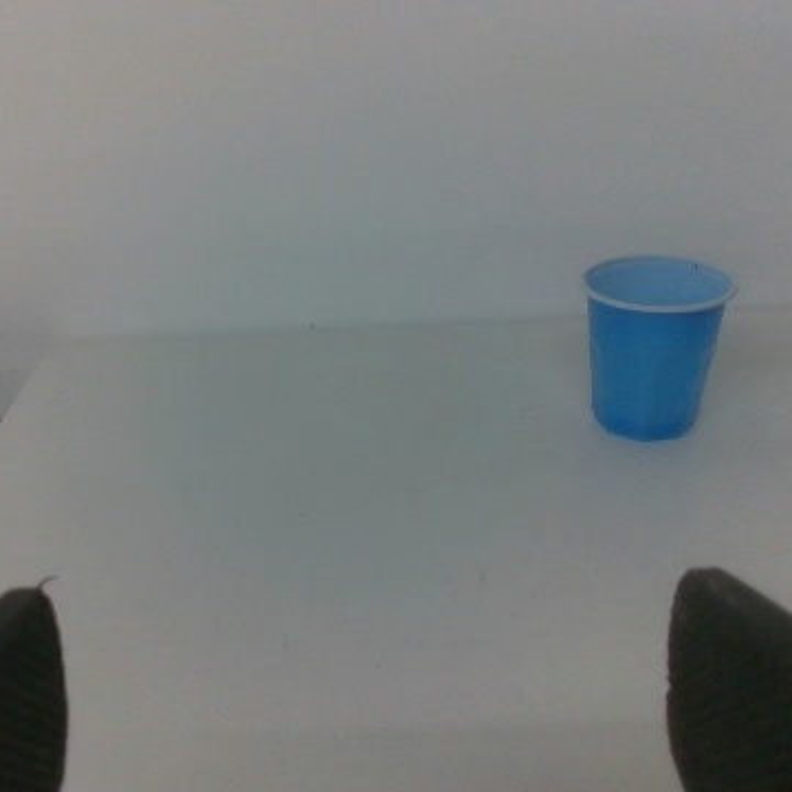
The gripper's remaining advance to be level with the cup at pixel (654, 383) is 34.6 centimetres.
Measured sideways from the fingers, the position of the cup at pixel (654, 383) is 15.0 centimetres right.
